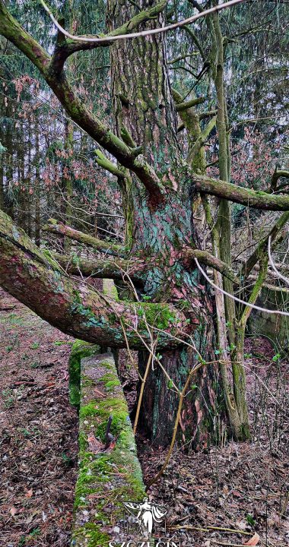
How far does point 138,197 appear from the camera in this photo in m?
3.42

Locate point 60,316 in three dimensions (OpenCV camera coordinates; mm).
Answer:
(-606, 310, 2494)

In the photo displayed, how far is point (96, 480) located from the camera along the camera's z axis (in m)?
1.79

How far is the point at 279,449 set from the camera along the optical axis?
11.3 feet

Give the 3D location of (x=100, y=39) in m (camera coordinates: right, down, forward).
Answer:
(-0.12, -0.62, 0.91)

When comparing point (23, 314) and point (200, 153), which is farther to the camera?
point (23, 314)

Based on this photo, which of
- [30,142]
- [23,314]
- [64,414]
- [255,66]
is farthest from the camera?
[30,142]

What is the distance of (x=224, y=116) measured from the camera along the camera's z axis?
155 inches

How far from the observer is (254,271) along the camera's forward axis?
7.10 metres

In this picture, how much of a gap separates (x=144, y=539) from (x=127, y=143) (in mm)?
2343

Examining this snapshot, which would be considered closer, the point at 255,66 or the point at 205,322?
the point at 205,322

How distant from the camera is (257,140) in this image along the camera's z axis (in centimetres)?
725

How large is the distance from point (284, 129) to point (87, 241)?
6.30 meters

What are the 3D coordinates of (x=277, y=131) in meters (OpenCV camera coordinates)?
(2.94, -3.14, 7.66)

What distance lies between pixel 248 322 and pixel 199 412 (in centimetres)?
479

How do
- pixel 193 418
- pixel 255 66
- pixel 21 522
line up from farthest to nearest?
pixel 255 66, pixel 193 418, pixel 21 522

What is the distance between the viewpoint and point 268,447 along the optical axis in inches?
136

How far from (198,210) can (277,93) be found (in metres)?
2.97

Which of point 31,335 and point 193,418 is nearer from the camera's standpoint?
point 193,418

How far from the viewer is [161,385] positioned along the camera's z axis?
3246mm

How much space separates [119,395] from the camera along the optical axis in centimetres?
262

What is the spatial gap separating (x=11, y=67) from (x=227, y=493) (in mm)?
12981

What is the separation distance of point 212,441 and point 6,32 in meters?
3.69
